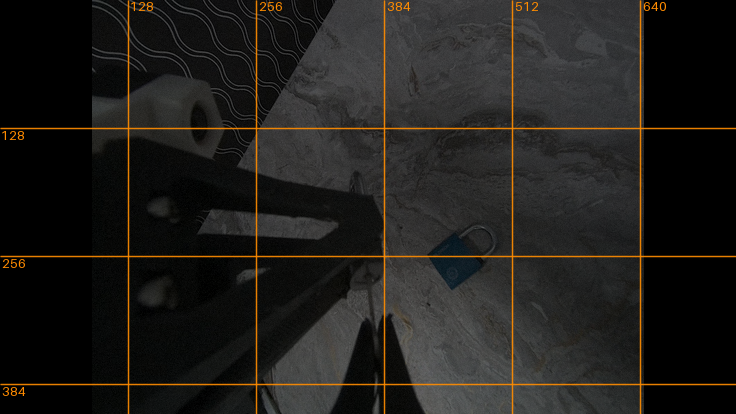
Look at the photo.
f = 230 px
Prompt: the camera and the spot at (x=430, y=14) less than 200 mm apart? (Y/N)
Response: N

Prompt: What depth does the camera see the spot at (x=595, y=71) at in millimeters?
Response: about 210 mm

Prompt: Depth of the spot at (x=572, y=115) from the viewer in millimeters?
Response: about 209 mm

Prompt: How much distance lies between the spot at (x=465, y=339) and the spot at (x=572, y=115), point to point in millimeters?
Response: about 218 mm

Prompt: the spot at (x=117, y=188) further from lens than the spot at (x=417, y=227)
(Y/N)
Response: N

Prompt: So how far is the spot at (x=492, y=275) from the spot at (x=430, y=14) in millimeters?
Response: about 353 mm

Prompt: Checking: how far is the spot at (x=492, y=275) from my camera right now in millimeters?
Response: about 206 mm

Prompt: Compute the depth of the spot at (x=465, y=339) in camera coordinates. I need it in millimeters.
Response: about 202 mm

